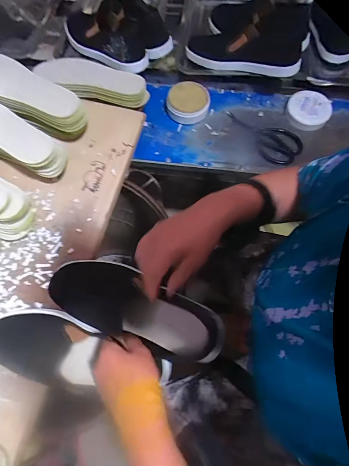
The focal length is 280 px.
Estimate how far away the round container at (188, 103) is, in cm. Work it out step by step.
Edges: (165, 102), (210, 102)
Real size ~ 11.1 cm
Size in the image = 210 - 165 = 45 px
Depth = focal length * real size / size in the image = 280 * 11.1 / 45 = 69.1 cm
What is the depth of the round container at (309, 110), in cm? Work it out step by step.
Edges: (285, 110), (333, 110)
Real size ~ 11.5 cm
Size in the image = 333 - 285 = 48 px
Depth = focal length * real size / size in the image = 280 * 11.5 / 48 = 67.1 cm
